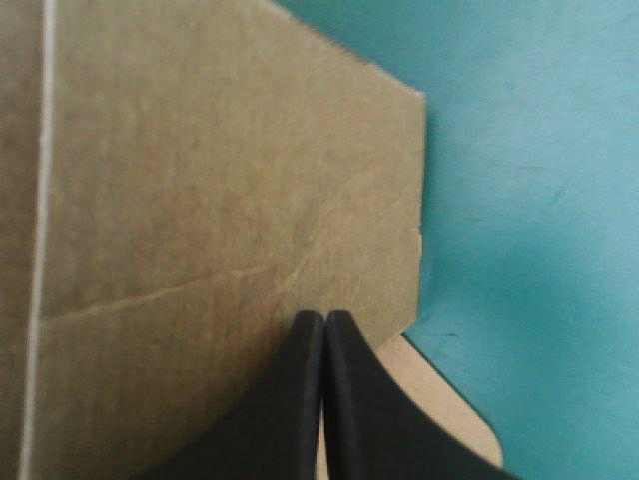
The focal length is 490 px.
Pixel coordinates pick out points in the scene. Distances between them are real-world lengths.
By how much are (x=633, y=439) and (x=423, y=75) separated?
18.6cm

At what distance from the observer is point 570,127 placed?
222mm

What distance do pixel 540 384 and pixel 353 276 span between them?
118 mm

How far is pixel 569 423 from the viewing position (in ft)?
0.713

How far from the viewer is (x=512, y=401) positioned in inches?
8.91

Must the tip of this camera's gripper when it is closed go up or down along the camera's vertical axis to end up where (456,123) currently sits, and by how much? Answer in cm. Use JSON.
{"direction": "up", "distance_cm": 7.7}

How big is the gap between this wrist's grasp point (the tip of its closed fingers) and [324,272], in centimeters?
2.8

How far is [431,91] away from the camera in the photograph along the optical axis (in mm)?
245

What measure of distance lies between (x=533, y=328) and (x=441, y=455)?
0.180 metres

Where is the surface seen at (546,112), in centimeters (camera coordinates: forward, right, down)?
(22.5, 10.3, -4.7)

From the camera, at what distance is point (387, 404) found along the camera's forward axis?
79mm

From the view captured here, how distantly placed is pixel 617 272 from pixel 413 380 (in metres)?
0.103

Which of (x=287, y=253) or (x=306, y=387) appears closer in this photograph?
(x=306, y=387)

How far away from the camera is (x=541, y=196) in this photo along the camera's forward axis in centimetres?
22.5

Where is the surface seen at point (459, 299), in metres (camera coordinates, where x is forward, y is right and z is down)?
(0.237, 0.068, 0.040)

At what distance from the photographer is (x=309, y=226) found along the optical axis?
13.5 centimetres

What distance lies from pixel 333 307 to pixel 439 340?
0.347 feet

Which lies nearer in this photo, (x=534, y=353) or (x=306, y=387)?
(x=306, y=387)

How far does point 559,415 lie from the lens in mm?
219

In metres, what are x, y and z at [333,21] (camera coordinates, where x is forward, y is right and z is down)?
(0.263, 0.008, -0.103)

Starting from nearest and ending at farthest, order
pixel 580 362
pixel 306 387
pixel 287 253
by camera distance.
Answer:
pixel 306 387, pixel 287 253, pixel 580 362

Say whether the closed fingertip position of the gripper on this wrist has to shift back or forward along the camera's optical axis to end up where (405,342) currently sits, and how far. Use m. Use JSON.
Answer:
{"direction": "forward", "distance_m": 0.121}

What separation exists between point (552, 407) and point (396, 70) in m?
0.173

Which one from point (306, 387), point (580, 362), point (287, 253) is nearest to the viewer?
point (306, 387)

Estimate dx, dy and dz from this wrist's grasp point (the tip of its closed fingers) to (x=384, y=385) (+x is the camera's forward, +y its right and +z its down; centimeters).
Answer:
(-3.7, 1.0, -0.3)

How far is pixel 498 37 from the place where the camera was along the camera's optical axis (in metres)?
0.234
